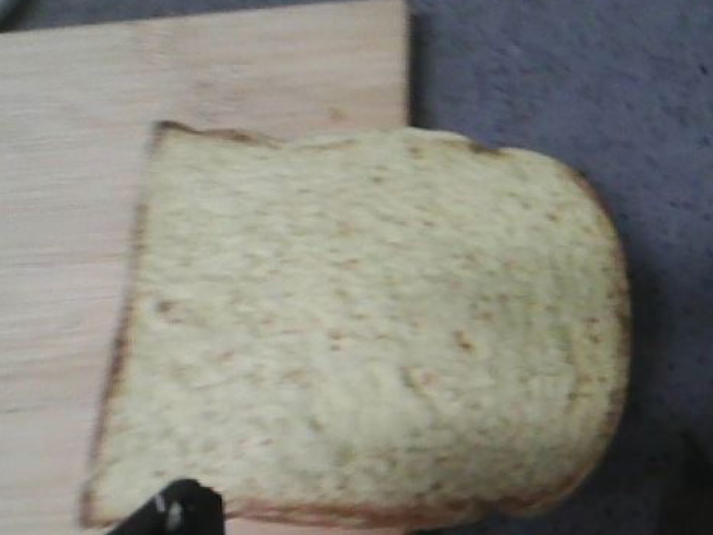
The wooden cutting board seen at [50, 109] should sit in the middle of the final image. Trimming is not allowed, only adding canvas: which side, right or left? left
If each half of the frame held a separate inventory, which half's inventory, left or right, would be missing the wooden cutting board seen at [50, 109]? right
